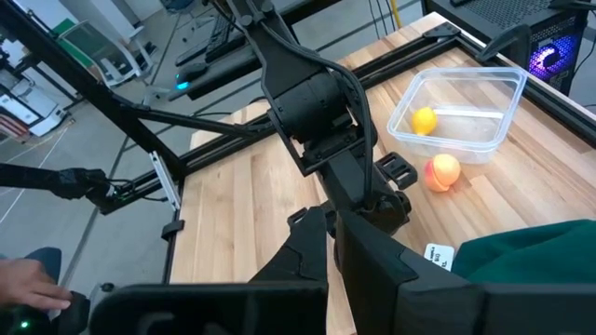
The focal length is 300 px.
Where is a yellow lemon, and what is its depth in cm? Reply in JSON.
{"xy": [425, 115], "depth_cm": 52.2}
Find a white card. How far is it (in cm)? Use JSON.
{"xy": [440, 252], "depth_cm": 40.7}
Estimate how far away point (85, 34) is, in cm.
312.5
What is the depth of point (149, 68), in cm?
357.3
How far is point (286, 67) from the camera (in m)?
0.28
